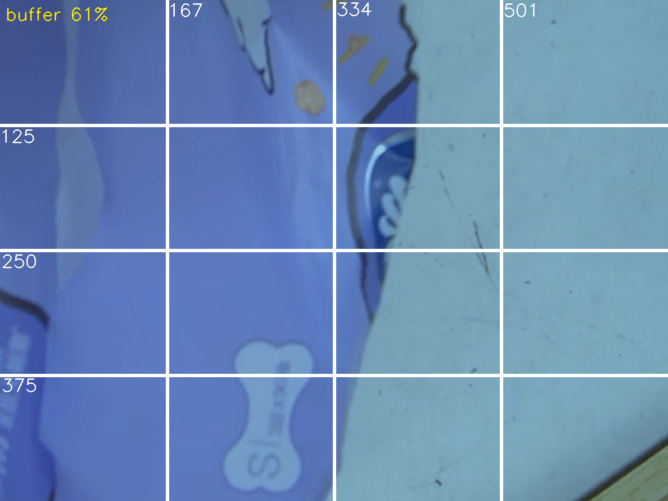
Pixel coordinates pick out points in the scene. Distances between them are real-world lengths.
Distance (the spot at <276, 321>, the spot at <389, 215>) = 22 millimeters.
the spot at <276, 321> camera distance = 101 millimeters.
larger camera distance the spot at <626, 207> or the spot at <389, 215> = The spot at <626, 207>.
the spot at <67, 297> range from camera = 98 millimeters.
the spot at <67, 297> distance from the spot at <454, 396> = 126 millimeters.
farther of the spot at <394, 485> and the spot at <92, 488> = The spot at <394, 485>.
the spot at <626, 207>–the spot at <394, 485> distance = 97 millimeters.
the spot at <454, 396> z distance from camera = 200 millimeters.
